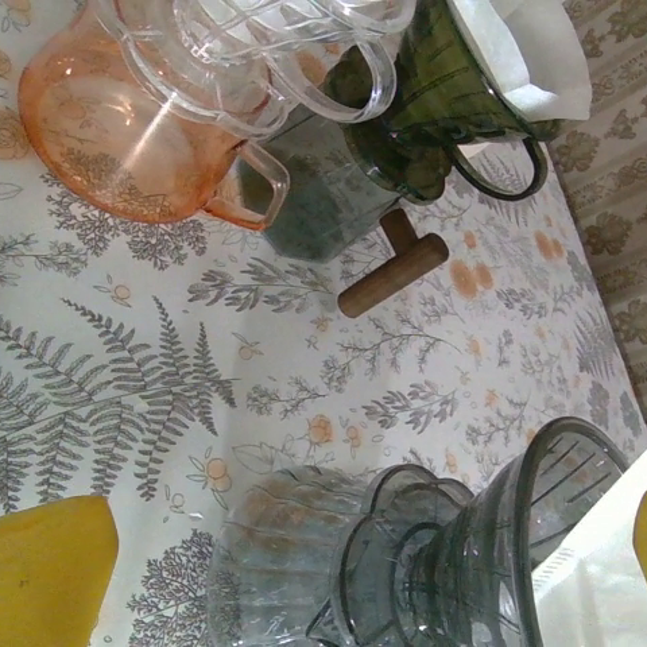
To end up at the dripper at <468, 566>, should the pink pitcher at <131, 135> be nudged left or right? right
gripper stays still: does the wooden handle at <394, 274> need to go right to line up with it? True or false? false
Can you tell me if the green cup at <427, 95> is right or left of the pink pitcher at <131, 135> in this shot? right
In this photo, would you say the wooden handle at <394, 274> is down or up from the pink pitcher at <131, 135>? down
